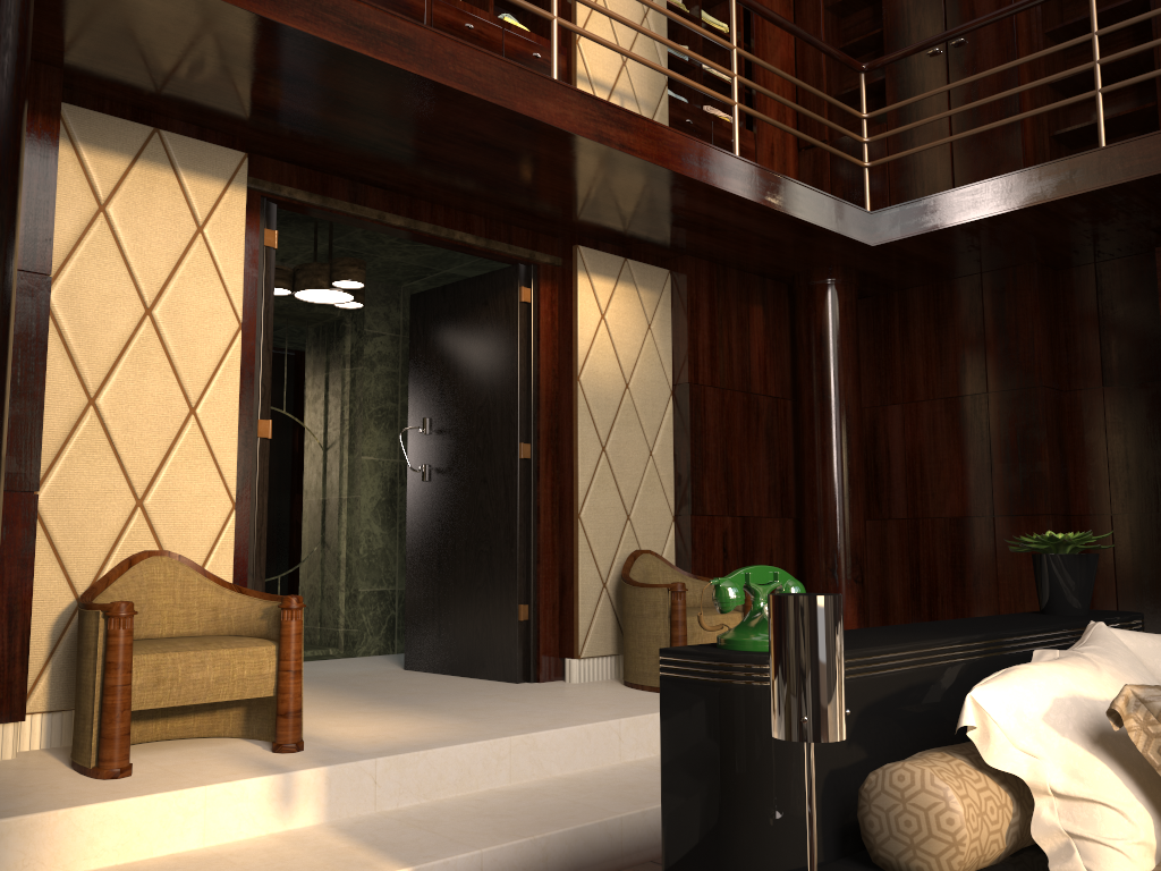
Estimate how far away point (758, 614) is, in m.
1.563
